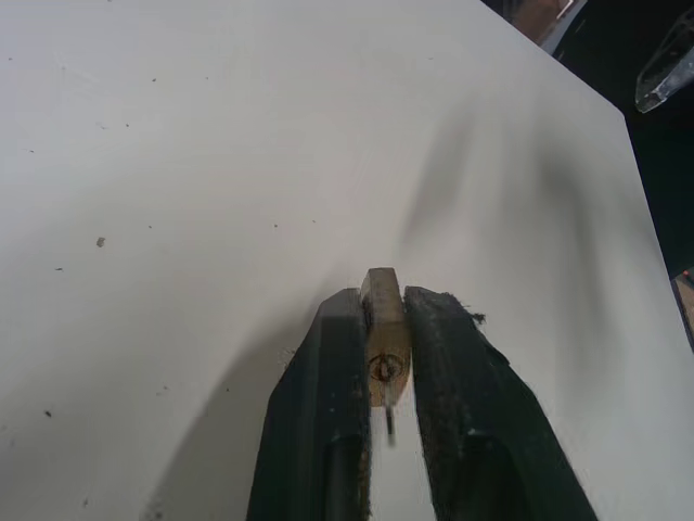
depth of pixel 393,370
(A) 3.7 inches (B) 8.0 inches (C) 1.7 inches (D) 17.4 inches
A
Compute the depth of pixel 192,474 in camera coordinates.
(A) 3.5 inches (B) 5.1 inches
A
Quick one: how much further out is pixel 474,106 than pixel 402,308?
(A) 3.9 inches (B) 7.1 inches
B
what depth is pixel 319,229 at
(A) 5.7 inches (B) 1.3 inches (C) 0.6 inches (D) 2.7 inches
A
Checking: how far is pixel 156,418 from my camera right now?
(A) 6.3 inches (B) 11.0 inches (C) 19.1 inches (D) 3.6 inches
D
